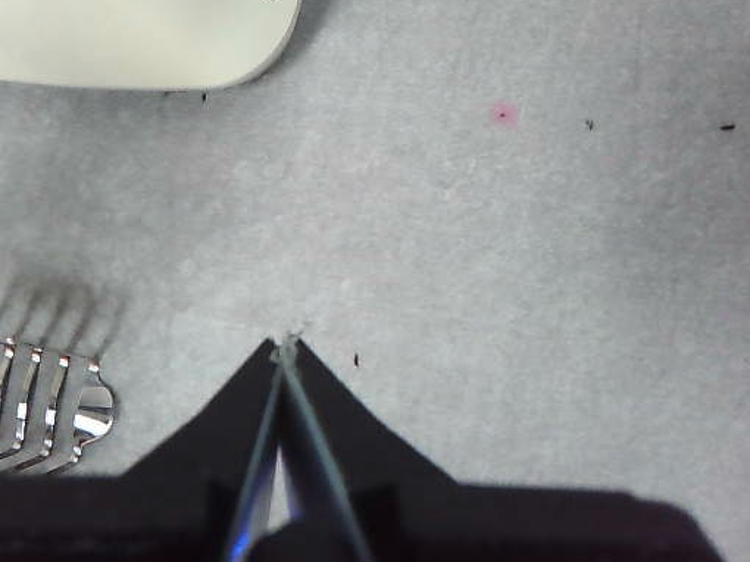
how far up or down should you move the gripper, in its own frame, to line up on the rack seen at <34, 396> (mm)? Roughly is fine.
Down 146 mm.

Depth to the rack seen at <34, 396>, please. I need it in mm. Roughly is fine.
363 mm.

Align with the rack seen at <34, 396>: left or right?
Left.

